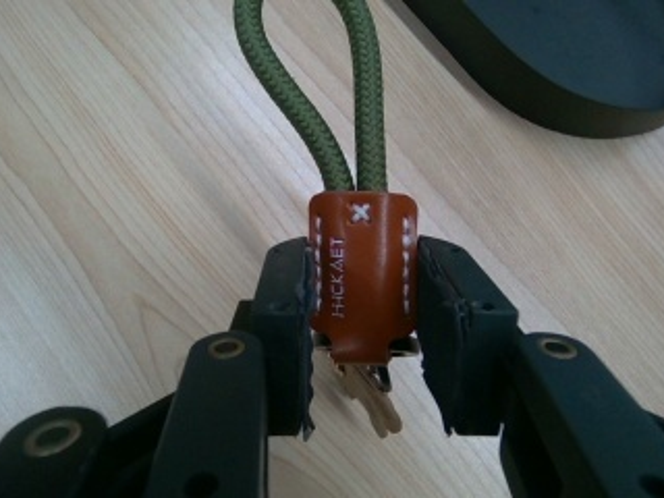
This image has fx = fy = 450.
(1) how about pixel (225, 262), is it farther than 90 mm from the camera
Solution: Yes.
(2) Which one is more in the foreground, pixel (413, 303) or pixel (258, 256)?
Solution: pixel (413, 303)
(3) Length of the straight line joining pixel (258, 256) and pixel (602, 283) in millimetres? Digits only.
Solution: 153
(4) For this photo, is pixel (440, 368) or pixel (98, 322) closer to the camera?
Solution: pixel (440, 368)
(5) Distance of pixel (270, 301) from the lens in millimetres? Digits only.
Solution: 77
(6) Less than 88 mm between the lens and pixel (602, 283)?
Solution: No.
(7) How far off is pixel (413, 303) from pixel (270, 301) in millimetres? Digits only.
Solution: 36
